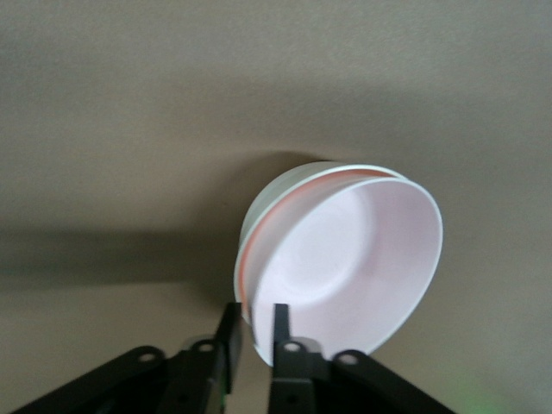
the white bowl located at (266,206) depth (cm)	17
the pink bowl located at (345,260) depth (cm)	22
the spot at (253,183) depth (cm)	20
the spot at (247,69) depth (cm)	17
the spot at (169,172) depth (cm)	18
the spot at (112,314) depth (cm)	21
